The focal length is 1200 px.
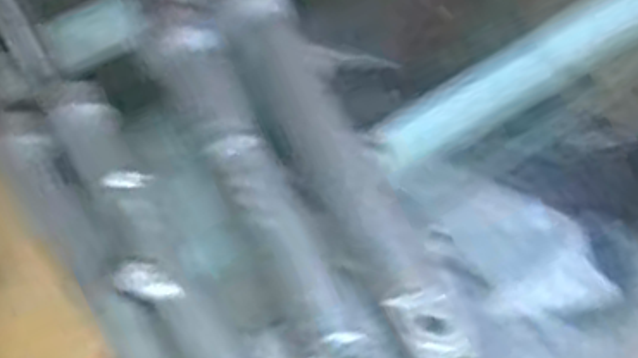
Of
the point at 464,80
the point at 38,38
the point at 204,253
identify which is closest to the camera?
the point at 204,253

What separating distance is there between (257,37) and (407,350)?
0.24m

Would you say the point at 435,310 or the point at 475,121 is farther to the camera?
the point at 475,121

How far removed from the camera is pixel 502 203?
1043 mm

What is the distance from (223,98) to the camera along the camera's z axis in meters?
0.77

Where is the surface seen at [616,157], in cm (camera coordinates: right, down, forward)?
(25.5, -1.8, 101.5)

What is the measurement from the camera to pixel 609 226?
40.66 inches

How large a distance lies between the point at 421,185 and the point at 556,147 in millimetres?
120

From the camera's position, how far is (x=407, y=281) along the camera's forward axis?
0.70m

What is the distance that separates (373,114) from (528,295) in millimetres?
212

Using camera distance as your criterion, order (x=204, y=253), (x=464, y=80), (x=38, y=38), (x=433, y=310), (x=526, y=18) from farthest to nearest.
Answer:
1. (x=526, y=18)
2. (x=464, y=80)
3. (x=38, y=38)
4. (x=204, y=253)
5. (x=433, y=310)

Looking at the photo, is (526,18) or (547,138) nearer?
(547,138)

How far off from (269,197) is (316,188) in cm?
3.8

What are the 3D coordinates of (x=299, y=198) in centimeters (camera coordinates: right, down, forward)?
(-1.2, 1.2, 72.7)

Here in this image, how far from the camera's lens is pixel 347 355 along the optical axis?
0.66 m

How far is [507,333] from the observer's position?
104.4 centimetres

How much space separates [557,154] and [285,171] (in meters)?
0.35

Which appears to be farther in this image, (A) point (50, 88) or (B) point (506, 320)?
(B) point (506, 320)

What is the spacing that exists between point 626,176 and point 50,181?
0.52 meters

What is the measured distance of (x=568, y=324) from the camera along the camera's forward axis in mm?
1055

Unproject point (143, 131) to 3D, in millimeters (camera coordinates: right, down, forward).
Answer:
(-111, -30, 778)

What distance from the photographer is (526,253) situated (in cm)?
105.2

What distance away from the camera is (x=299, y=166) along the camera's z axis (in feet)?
2.48
